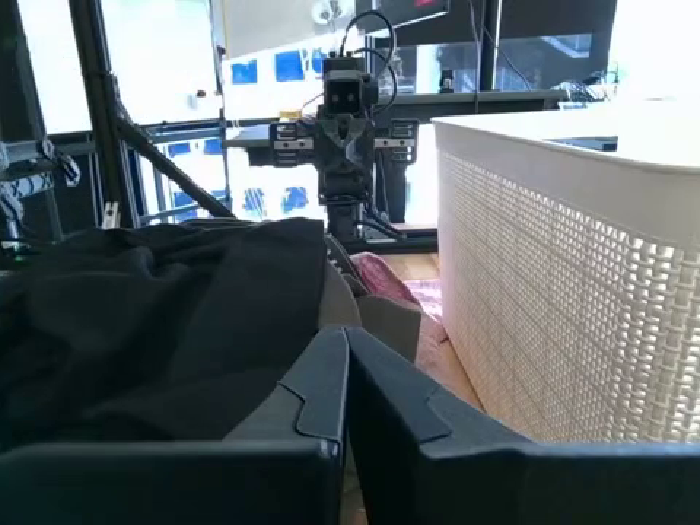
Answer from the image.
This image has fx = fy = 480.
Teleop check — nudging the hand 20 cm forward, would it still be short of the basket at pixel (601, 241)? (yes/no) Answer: No.
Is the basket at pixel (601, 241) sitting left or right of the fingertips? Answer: Right.
